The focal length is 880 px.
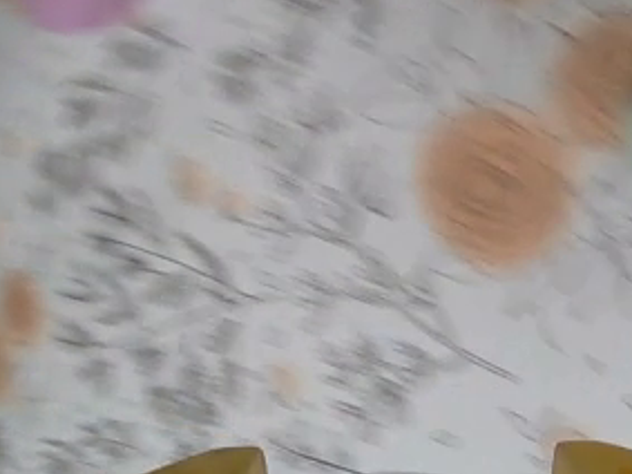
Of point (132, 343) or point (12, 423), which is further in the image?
point (12, 423)

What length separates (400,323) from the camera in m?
0.232

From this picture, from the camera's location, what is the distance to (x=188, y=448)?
0.994ft

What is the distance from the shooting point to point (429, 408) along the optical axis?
232mm

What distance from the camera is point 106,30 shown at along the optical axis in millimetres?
289

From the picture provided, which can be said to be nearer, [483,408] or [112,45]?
[483,408]

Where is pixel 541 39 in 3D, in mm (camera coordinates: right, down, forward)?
(51, -44, 189)

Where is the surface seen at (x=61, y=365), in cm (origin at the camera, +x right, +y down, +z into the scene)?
(-9.5, 4.8, 34.5)

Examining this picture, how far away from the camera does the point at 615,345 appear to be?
19.3cm

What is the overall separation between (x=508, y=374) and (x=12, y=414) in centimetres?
23.8

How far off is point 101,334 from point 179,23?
0.119 meters

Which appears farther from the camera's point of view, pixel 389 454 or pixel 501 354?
pixel 389 454

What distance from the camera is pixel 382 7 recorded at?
21.6cm

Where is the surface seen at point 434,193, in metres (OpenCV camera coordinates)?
(0.030, -0.011, 0.217)

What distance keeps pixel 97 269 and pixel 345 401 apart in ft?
0.374

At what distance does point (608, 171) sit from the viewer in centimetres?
18.5

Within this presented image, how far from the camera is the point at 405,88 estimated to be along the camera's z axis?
8.50 inches

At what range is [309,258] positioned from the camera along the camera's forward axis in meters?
0.249

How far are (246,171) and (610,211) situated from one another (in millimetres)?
112

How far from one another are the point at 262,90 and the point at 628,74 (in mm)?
108

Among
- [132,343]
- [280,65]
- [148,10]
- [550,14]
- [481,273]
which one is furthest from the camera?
[132,343]

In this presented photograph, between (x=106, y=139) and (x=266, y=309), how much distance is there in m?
0.086

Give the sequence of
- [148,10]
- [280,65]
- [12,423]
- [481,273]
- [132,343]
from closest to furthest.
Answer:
[481,273] < [280,65] < [148,10] < [132,343] < [12,423]
